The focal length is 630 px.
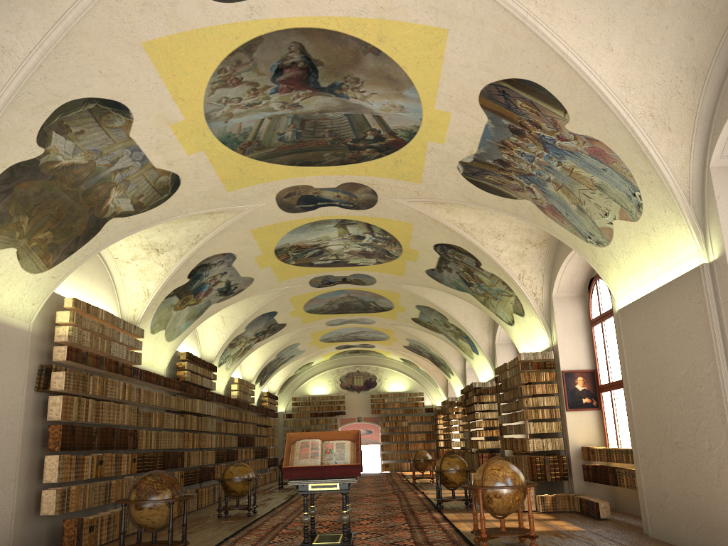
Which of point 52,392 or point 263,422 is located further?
point 263,422

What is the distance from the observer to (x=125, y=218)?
498 inches

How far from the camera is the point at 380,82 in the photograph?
10197 mm

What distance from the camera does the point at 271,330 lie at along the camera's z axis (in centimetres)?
2742

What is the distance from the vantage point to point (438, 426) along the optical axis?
126 ft

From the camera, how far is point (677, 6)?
757cm

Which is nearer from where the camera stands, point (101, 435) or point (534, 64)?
point (534, 64)

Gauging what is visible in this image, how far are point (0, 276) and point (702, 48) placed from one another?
11.1 meters

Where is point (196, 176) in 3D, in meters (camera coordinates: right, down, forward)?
(-3.36, -2.19, 12.65)

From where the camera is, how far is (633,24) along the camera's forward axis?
786 centimetres

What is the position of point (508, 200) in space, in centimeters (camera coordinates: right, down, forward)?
(293, -173, 1279)

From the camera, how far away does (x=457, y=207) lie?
585 inches

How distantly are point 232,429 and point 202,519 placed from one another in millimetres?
9776

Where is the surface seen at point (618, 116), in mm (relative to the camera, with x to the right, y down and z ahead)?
(3475, -2316, 8619)

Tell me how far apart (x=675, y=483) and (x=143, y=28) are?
404 inches

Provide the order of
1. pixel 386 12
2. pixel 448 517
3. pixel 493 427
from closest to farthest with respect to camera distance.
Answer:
1. pixel 386 12
2. pixel 448 517
3. pixel 493 427

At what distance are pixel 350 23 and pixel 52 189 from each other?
5.64 meters

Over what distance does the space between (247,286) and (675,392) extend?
1387cm

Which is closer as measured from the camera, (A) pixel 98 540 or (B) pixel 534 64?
(B) pixel 534 64

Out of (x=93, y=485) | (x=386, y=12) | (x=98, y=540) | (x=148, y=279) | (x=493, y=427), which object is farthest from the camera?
(x=493, y=427)

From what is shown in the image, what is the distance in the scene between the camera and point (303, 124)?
1164 centimetres

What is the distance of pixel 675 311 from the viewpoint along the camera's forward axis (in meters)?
9.60

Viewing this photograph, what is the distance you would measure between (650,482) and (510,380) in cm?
666
